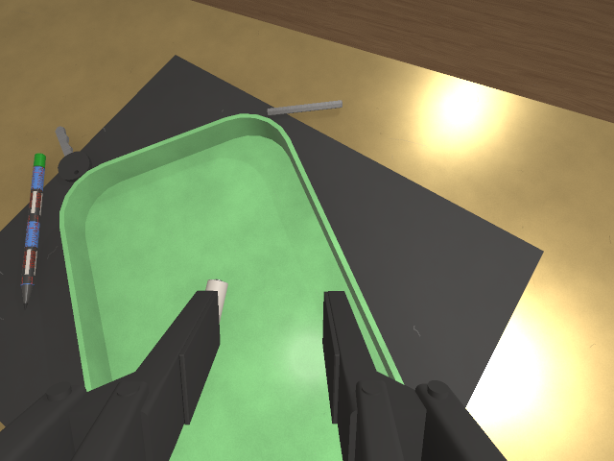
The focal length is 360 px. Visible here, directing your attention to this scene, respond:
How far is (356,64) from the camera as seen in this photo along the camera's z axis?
0.33 meters

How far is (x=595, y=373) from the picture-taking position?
0.23m

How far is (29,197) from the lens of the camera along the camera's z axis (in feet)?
1.00

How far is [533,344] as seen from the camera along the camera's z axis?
0.781ft

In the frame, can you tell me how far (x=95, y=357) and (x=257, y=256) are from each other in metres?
0.12

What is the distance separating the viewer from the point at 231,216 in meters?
0.28

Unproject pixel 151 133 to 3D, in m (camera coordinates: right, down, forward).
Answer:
(-0.135, -0.084, 0.315)

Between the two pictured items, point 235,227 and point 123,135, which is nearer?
point 235,227

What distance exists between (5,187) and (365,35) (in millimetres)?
1433

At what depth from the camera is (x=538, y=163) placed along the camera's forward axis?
11.14 inches

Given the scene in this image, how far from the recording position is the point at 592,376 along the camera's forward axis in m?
0.23

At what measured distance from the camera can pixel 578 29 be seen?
137.5 centimetres

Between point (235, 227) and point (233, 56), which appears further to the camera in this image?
point (233, 56)

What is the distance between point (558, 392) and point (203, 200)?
0.28m

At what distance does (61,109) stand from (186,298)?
0.739 feet

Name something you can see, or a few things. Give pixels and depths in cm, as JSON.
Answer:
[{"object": "key", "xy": [71, 158], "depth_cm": 30.7}, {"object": "pen", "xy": [33, 228], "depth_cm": 28.3}, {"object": "tray", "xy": [238, 237], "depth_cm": 27.2}]

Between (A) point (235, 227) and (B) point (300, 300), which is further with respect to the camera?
(A) point (235, 227)

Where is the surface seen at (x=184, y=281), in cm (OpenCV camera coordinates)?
(-8.9, 3.7, 26.3)
